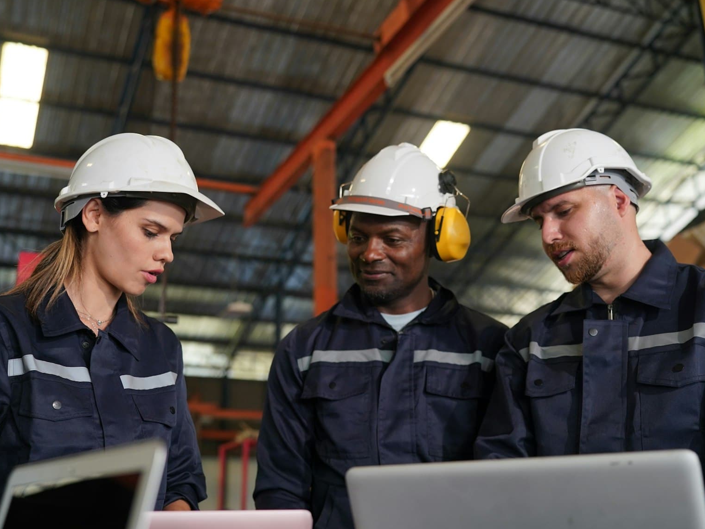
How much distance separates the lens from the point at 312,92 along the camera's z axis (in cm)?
1419

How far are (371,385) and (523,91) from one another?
1255cm

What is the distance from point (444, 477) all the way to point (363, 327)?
2101 millimetres

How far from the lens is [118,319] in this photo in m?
2.75

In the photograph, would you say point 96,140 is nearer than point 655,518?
No

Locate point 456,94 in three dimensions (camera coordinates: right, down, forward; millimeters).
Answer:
(1836, -2990, 14730)

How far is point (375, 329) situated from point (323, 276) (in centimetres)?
533

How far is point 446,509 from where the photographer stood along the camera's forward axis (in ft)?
4.75

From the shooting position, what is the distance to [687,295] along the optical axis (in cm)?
273

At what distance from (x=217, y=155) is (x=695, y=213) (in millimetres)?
10912

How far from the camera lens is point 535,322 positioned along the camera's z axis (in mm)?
3036

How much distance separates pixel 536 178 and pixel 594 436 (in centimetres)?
93

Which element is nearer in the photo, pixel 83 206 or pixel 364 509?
pixel 364 509

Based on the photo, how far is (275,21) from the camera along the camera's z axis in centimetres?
1268

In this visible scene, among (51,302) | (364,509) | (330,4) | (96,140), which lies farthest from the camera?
(96,140)

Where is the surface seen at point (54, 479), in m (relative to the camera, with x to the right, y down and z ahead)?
(-0.51, 0.37, 1.44)

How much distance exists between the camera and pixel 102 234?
8.89ft

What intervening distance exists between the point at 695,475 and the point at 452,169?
50.9 ft

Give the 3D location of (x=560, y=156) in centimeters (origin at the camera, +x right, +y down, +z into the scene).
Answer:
(75, -39, 301)

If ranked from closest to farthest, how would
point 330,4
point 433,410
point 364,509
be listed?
point 364,509
point 433,410
point 330,4

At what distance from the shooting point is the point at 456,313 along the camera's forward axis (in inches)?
139

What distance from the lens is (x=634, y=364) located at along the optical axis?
2.71m

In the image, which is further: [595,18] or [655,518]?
[595,18]
